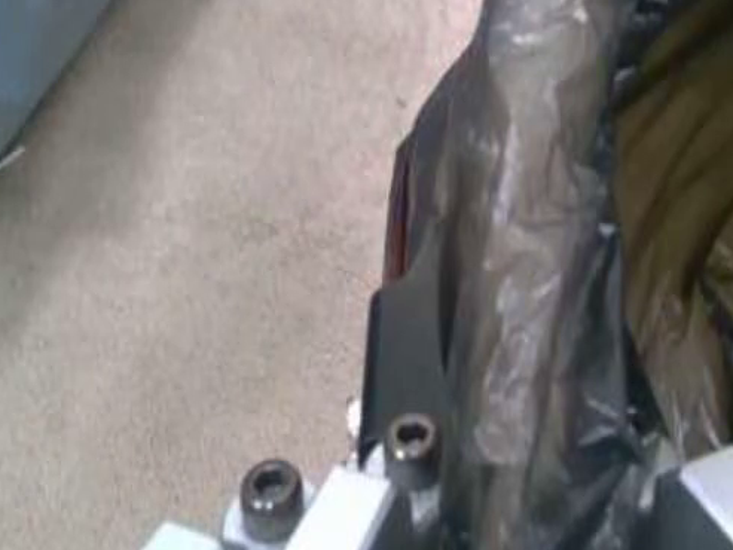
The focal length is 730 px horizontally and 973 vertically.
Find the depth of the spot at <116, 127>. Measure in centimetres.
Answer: 52.6 centimetres
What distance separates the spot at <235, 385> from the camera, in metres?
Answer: 0.438 metres
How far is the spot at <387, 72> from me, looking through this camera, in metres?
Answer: 0.587 metres
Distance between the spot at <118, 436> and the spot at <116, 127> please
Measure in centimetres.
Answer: 18.9 centimetres
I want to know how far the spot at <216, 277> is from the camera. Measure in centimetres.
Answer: 47.2 centimetres
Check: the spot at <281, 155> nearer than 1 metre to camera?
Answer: Yes
